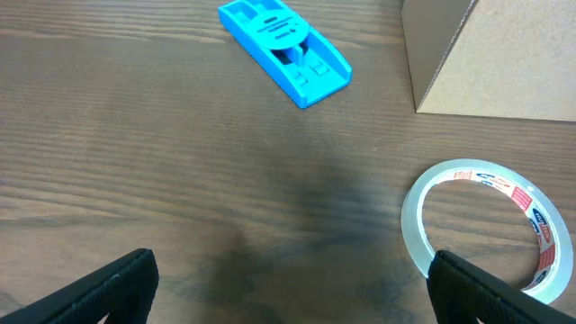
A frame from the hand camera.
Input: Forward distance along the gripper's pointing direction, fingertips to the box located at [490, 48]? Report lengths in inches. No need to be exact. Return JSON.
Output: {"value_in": 5}
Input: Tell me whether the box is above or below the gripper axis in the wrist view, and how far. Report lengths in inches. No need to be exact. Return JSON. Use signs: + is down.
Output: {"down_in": -2}
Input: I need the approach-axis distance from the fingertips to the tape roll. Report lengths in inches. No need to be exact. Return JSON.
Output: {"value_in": 4}
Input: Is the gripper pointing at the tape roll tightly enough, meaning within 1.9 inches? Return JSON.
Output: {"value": false}
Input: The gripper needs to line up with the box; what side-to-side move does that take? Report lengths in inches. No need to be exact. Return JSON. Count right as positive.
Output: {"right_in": 5}
